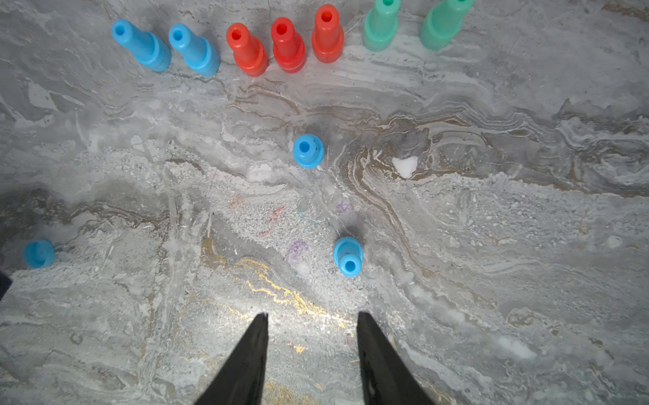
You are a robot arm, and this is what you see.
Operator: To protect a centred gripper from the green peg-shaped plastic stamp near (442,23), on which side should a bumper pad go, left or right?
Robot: right
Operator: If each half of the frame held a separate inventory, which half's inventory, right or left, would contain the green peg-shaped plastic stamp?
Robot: right
